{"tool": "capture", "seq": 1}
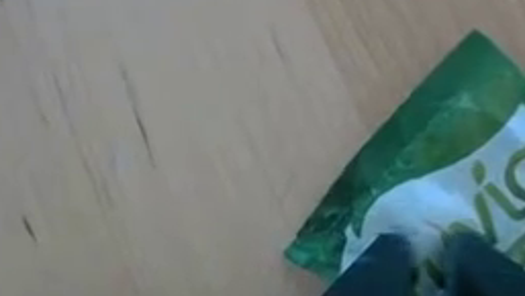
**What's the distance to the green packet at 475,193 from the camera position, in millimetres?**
110 millimetres

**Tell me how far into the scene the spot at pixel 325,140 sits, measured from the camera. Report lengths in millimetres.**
120 millimetres

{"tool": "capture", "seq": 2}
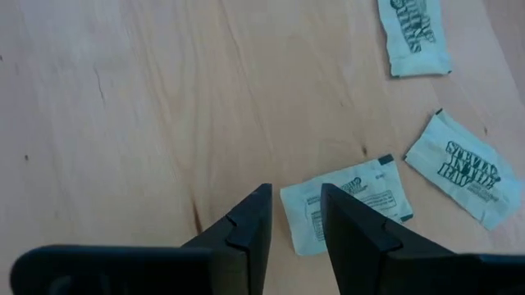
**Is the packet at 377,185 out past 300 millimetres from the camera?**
no

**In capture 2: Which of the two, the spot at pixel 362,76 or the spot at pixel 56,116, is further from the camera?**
the spot at pixel 362,76

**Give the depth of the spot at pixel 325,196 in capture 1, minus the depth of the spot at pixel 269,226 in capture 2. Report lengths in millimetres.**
22 millimetres

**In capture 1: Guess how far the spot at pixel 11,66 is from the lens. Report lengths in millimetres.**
132 millimetres

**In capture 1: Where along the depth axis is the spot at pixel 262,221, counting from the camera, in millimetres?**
118 millimetres

